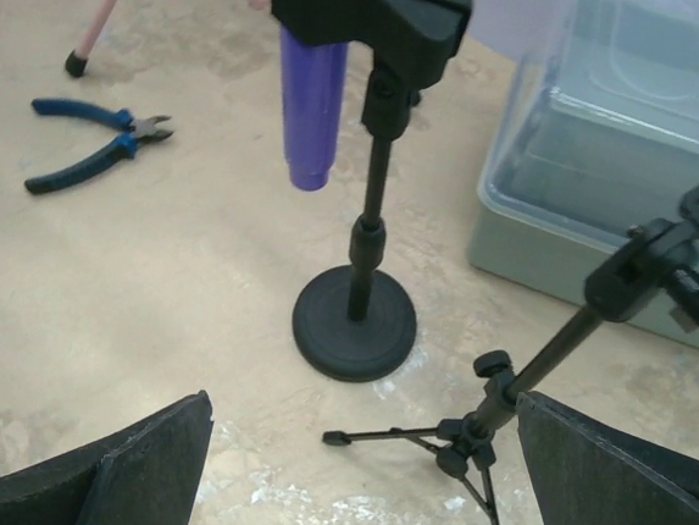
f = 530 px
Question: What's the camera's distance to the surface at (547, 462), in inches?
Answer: 4.7 inches

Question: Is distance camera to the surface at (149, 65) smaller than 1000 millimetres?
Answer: Yep

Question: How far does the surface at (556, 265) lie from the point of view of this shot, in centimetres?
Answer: 44.5 centimetres

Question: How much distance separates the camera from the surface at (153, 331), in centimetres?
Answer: 46.0 centimetres

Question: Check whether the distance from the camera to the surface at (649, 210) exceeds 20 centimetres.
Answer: Yep

